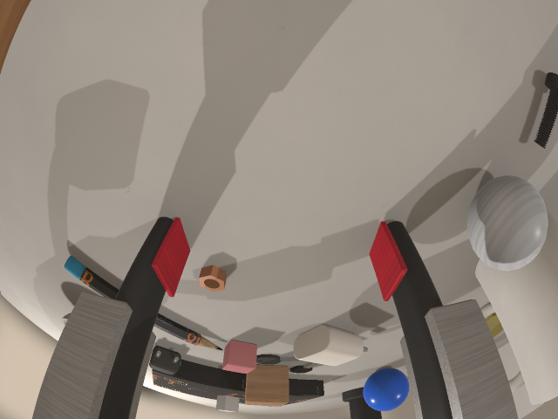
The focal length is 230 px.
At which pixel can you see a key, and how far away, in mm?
[273, 359], 193 mm

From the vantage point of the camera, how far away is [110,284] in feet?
0.423

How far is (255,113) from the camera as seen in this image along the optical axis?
2.74 inches

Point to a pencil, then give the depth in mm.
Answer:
(112, 292), 125 mm

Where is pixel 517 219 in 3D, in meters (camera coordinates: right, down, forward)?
(0.088, 0.004, 0.054)

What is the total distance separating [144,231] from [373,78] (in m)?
0.114

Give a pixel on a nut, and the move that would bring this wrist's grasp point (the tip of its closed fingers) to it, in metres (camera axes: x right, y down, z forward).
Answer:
(213, 274), offset (-0.032, 0.019, 0.008)

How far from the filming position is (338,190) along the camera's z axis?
3.41 inches

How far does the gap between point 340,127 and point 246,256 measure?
0.070m

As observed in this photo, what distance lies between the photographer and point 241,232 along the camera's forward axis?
3.90 inches

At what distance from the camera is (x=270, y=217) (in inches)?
3.71

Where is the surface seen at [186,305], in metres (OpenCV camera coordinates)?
(-0.062, 0.063, 0.138)

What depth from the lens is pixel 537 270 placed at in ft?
0.224

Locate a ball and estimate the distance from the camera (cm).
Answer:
(507, 223), 5.8 cm

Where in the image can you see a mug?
(512,309)

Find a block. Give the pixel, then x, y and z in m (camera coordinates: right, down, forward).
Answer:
(240,356), at (-0.031, 0.117, 0.160)

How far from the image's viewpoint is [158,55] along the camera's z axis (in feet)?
0.184

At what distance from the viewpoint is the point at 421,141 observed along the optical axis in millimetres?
73
